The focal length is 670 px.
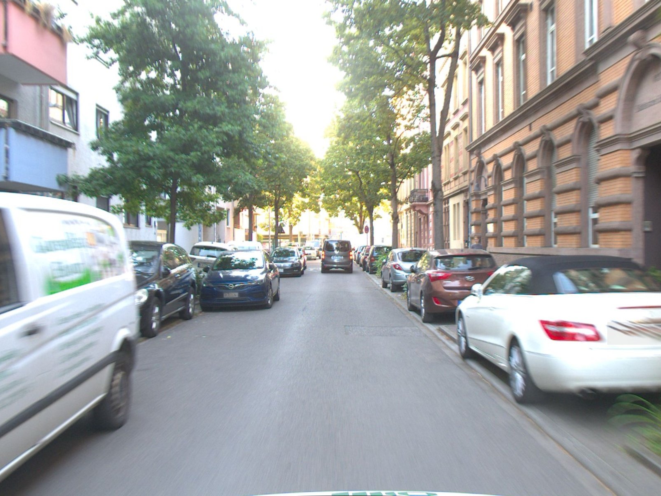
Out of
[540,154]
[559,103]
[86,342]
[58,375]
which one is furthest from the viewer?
[540,154]

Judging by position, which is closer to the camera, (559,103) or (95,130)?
(559,103)

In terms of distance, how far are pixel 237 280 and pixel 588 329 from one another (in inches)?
460

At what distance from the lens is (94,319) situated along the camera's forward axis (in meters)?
5.05

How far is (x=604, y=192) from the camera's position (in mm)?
15773

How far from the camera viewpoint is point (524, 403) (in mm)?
6446

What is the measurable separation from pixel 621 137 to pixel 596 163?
2.96 meters

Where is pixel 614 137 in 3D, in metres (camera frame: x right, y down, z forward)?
(6.48, -2.40, 15.00)

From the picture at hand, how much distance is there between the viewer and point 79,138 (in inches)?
858

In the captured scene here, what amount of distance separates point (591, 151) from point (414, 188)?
38362 millimetres

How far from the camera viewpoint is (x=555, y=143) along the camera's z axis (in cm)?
1985

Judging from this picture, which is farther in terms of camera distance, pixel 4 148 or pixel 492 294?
pixel 4 148

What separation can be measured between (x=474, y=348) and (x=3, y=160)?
11219mm

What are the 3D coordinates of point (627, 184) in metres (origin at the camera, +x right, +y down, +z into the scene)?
(6.66, -1.36, 14.77)

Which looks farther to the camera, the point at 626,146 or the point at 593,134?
the point at 593,134

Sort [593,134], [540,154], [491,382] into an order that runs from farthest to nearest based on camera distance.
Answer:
1. [540,154]
2. [593,134]
3. [491,382]

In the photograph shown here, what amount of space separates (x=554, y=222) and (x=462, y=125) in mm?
14301

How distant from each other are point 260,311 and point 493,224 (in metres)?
14.5

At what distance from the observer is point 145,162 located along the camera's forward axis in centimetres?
1651

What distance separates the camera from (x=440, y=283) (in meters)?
13.3

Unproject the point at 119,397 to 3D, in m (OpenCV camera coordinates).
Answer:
(-1.78, 1.20, 5.70)

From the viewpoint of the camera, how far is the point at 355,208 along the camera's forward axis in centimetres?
6764

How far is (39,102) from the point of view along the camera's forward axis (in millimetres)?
18891
